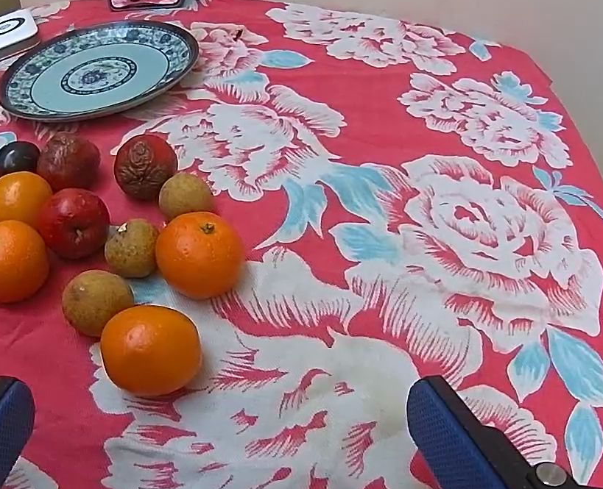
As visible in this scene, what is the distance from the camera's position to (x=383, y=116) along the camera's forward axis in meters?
0.280

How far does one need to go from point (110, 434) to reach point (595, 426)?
195 millimetres

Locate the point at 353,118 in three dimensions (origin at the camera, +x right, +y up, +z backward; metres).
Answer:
(0.034, 0.078, -0.275)

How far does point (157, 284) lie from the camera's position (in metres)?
0.180

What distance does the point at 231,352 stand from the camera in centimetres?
16.4

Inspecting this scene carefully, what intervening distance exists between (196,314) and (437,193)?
0.141 metres

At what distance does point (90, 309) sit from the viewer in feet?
0.487

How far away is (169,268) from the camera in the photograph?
16.5 cm

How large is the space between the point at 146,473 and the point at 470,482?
0.103m

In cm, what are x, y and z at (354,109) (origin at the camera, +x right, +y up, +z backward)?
(3.6, 8.6, -28.1)

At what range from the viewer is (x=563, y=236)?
0.225 metres

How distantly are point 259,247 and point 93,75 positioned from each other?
20.0cm

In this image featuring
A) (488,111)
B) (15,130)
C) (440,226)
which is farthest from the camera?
(488,111)

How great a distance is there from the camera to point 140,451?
0.133 m

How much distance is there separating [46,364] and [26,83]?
0.771ft

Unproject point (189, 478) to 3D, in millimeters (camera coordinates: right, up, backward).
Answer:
(-34, -77, -131)

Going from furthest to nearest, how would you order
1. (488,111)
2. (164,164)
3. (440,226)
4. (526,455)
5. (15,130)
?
(488,111) > (15,130) > (440,226) > (164,164) > (526,455)

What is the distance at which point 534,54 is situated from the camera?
397 mm

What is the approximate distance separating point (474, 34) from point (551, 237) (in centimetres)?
27.0

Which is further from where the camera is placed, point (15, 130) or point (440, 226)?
point (15, 130)

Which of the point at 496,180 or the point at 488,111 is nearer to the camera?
the point at 496,180

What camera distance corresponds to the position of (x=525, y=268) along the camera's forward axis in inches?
8.10

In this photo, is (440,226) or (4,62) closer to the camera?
(440,226)
